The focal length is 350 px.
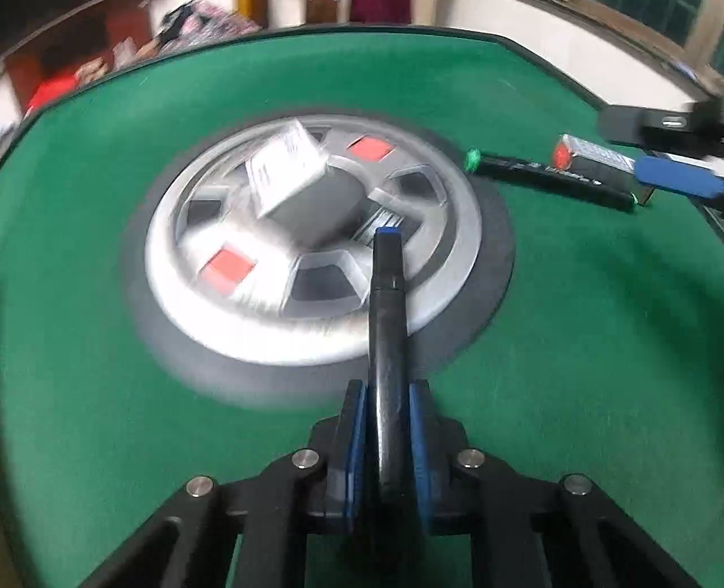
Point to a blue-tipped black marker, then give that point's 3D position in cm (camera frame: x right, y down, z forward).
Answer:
(386, 315), at (1.0, 0.8, 13.7)

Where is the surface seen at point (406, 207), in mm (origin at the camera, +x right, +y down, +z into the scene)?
(24, -48, 189)

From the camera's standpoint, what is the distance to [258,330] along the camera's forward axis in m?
0.14

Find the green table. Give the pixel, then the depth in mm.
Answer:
(588, 326), 152 mm

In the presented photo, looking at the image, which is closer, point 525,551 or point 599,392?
point 525,551

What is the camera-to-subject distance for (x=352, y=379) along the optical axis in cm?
13.3

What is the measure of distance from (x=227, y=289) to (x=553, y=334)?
0.509ft

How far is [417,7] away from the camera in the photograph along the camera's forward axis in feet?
4.45

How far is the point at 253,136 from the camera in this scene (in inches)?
8.95

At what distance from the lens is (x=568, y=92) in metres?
0.36

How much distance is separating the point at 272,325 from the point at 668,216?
1.096 ft

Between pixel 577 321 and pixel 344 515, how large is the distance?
14.9 cm

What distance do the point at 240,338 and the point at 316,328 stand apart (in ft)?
0.11

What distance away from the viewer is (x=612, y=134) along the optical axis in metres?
0.11

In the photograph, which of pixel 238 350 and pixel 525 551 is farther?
pixel 238 350

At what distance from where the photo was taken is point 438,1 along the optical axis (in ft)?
4.88

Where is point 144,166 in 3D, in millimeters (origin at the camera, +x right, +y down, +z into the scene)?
(-163, -94, 211)

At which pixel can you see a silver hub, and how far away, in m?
(316, 236), 0.173 m

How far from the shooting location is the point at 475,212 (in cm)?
19.2

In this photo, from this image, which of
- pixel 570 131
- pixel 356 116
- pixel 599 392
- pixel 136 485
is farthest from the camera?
pixel 570 131
